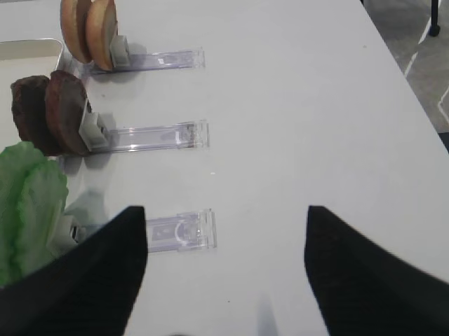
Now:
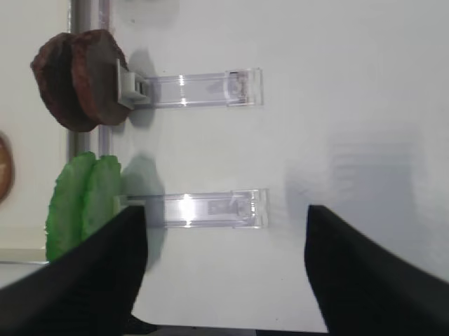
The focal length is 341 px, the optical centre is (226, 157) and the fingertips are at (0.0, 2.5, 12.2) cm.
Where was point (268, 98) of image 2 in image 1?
[213, 141]
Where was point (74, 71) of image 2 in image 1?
[49, 88]
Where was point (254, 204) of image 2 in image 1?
[200, 224]
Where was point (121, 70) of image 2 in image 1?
[87, 111]
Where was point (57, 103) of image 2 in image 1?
[24, 115]
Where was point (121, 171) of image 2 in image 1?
[67, 204]
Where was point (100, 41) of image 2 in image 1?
[74, 82]
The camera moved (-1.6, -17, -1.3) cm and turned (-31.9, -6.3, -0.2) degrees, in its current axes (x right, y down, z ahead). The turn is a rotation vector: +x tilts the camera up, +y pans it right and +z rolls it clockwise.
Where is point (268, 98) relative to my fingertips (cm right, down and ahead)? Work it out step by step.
In image 1: (213, 141)
Lens distortion: small
Without the rotation = (213, 141) rotated by (31.9, 6.3, 0.2) degrees = (253, -79)
Parallax in y = -79 - 98 = -177 px
Pixels from centre = -79 - 157 = -236 px
Depth = (focal length * move down - pixels from centre * move ahead) / parallax = (341 * (-17) - (-236) * (-1.3)) / (-177) = (-5797 - 306.8) / (-177) = -6103.8 / (-177) = 34.5 cm
Right of the camera = (x - centre x) * depth / focal length = (268 - 226) * 34.5 / 341 = 4.2 cm
Down from the camera = (y - centre y) * depth / focal length = (98 - 157) * 34.5 / 341 = -6.0 cm
Offset = (right, down, depth) - fingertips = (4.2, -6.0, 34.5) - (0.0, 2.5, 12.2) = (4.2, -8.5, 22.3) cm
Between the fingers? no
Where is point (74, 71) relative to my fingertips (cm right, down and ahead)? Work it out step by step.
In image 1: (49, 88)
Lens distortion: small
Without the rotation = (49, 88) rotated by (31.9, 6.3, 0.2) degrees = (46, -152)
Parallax in y = -152 - 71 = -223 px
Pixels from centre = -152 - 157 = -309 px
Depth = (focal length * move down - pixels from centre * move ahead) / parallax = (341 * (-17) - (-309) * (-1.3)) / (-223) = (-5797 - 401.7) / (-223) = -6198.7 / (-223) = 27.8 cm
Right of the camera ~ -12.2 cm
Down from the camera ~ -7.0 cm
Offset = (right, down, depth) - fingertips = (-12.2, -7.0, 27.8) - (0.0, 2.5, 12.2) = (-12.2, -9.5, 15.6) cm
Between the fingers? no
